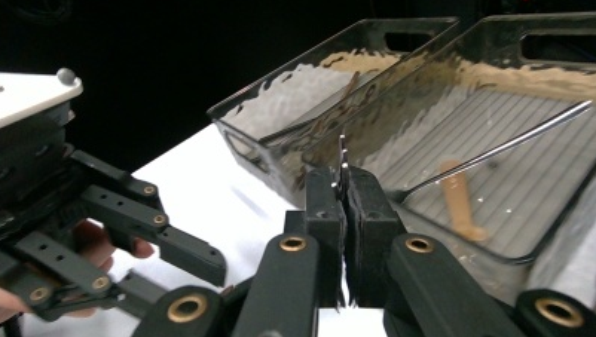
### Based on this photo, what's the distance between pixel 235,198 and pixel 318,161?
1) 5 cm
2) 8 cm
3) 3 cm
4) 14 cm
4

### Tell me the distance from the viewpoint to pixel 575,144.
1) 25 cm
2) 12 cm
3) 8 cm
4) 17 cm
1

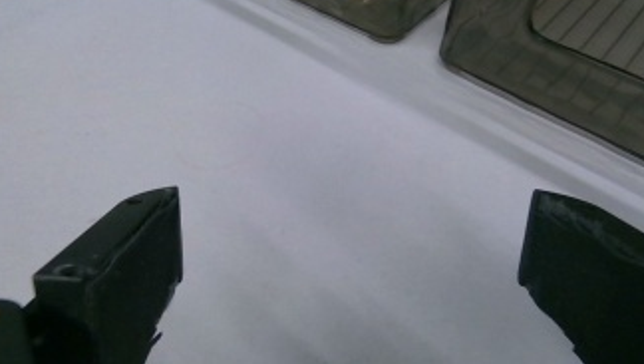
### Based on this photo, what's the distance between pixel 573,78 and pixel 283,193?
1) 53 cm
2) 12 cm
3) 25 cm
2

### Tell me the distance from the viewpoint to pixel 20,80.
1) 21 cm
2) 10 cm
1

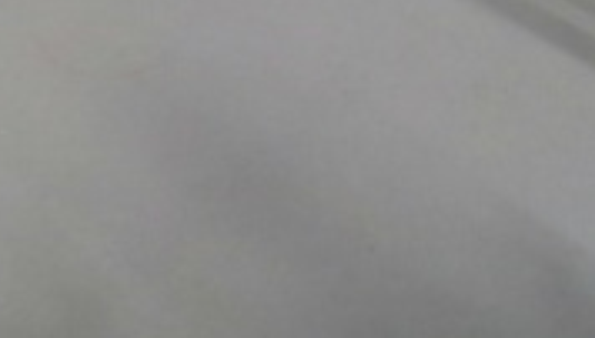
### Based on this photo, what's the distance between pixel 45,326 and pixel 265,235?
1) 7 cm
2) 4 cm
2

### Tell me the distance from the viewpoint to pixel 88,262.
1) 8 cm
2) 13 cm
2

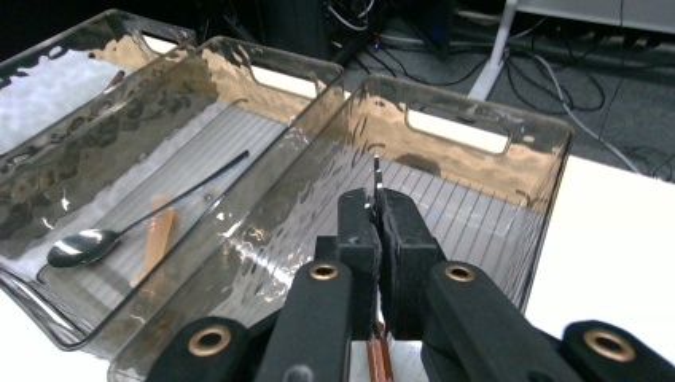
### Based on this photo, what's the distance between pixel 671,187 and pixel 632,190?
1) 5 cm
2) 8 cm
3) 3 cm
3

### Tell me the distance from the viewpoint to pixel 624,147.
1) 452 cm
2) 236 cm
3) 123 cm
4) 868 cm
3

